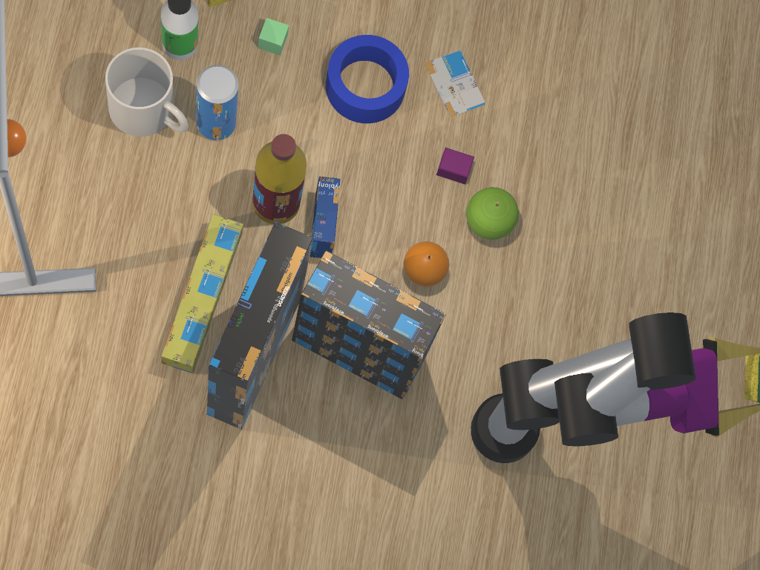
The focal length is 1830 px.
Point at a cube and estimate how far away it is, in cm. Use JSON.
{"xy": [273, 36], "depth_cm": 245.5}
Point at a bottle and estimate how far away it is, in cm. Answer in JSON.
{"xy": [179, 28], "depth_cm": 237.5}
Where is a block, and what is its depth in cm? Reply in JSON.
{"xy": [455, 165], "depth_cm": 243.0}
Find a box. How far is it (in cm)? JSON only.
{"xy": [257, 325], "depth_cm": 210.6}
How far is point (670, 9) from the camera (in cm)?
256.3
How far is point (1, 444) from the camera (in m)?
2.288
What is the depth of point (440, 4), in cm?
252.9
